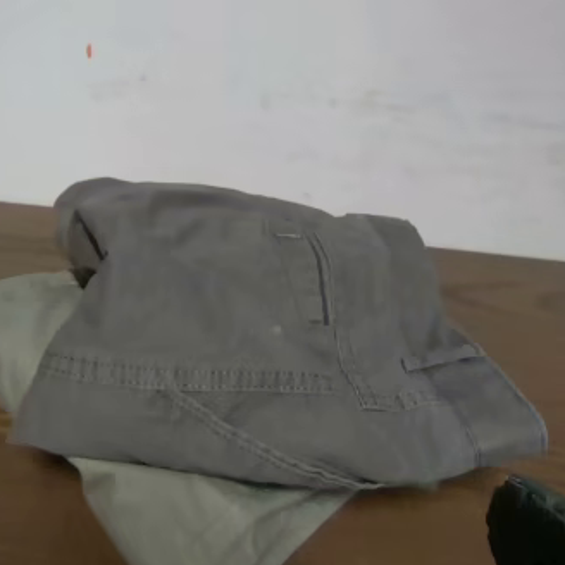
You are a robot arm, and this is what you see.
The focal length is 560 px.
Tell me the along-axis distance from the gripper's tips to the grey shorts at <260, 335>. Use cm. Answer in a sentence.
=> The remaining forward travel before the fingers are even with the grey shorts at <260, 335> is 16.7 cm.
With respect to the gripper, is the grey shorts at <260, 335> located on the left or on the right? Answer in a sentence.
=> Relative to my fingers, the grey shorts at <260, 335> is on my right.
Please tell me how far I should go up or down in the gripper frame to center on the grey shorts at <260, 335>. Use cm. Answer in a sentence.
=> The TCP, moving up or down in the gripper frame to center on the grey shorts at <260, 335>, needs to go 5.8 cm down.
